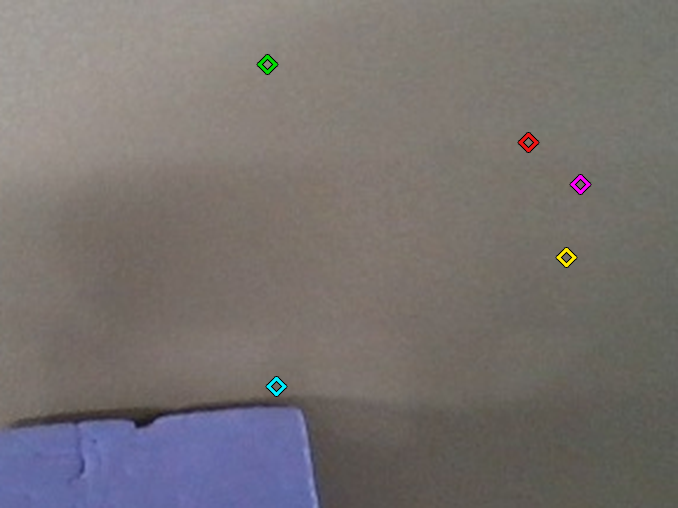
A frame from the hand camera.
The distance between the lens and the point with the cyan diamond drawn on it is 7 inches.
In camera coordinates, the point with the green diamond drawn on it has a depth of 6 inches.
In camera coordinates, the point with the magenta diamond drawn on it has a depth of 6 inches.
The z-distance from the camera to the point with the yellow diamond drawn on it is 6 inches.
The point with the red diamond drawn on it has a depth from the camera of 6 inches.
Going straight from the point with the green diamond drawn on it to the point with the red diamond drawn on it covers 2 inches.
